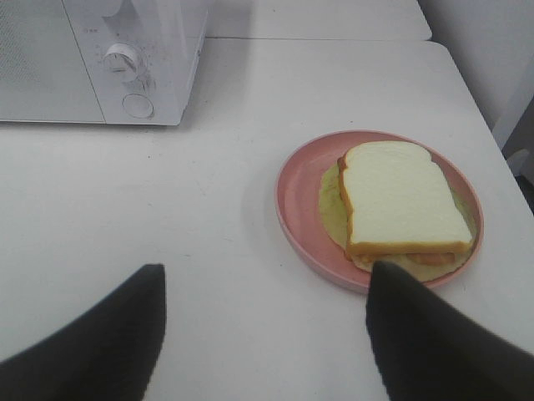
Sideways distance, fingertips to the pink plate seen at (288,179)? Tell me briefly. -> 0.031 metres right or so.
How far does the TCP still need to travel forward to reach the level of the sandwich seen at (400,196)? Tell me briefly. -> 0.271 metres more.
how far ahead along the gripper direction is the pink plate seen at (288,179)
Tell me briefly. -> Around 0.333 metres forward.
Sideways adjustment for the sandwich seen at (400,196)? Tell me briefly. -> Best guess: 0.136 metres right.
